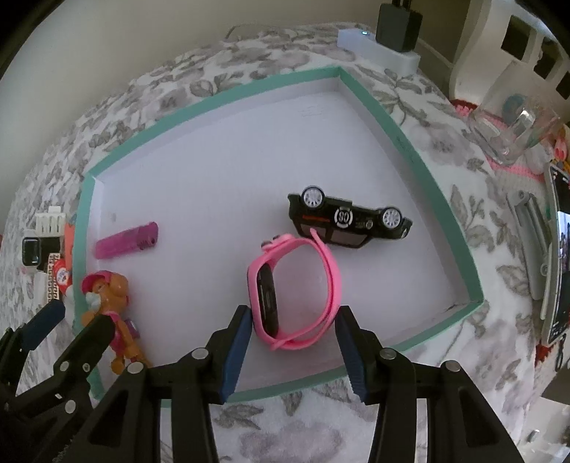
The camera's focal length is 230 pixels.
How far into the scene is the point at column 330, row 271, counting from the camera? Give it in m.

0.11 m

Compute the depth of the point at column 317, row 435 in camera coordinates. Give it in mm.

102 mm

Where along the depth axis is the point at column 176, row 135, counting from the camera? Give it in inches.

8 in

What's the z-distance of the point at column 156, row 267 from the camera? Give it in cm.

16 cm

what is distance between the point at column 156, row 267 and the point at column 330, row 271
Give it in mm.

131 mm

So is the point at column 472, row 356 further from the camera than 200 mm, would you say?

Nope

